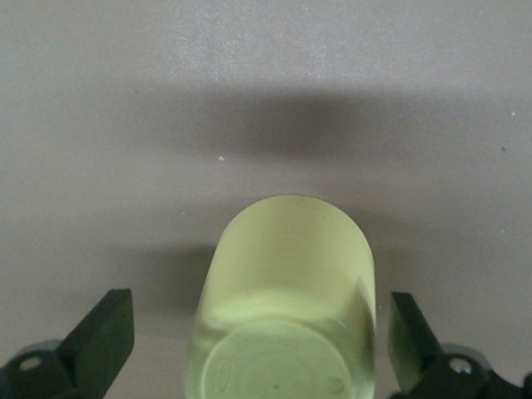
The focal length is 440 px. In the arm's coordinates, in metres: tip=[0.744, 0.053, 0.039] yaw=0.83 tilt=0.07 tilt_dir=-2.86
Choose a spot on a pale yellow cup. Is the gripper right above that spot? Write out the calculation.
Pale yellow cup: at (282, 342)
Going straight down, the gripper lands at: (265, 302)
Offset right in the image ≈ 0.010 m
Offset up in the image ≈ 0.009 m (as if seen from straight overhead; perspective puts the point's pixel below the landing spot)
Image right, in the arm's axes = (cos(yaw), sin(yaw)) = (cos(0.83), sin(0.83)) = (0.675, 0.738)
Image up, in the arm's axes = (-sin(yaw), cos(yaw)) = (-0.738, 0.675)
Move = offset right × image right + offset up × image up = 0.010 × (0.675, 0.738) + 0.009 × (-0.738, 0.675) = (0.000, 0.013) m
Target = tip + move = (0.744, 0.053) + (0.000, 0.013) = (0.744, 0.066) m
Length of the move = √(0.000² + 0.013²) = 0.013 m
Lined up (within 0.02 m)? 0.013 < 0.02, so yes
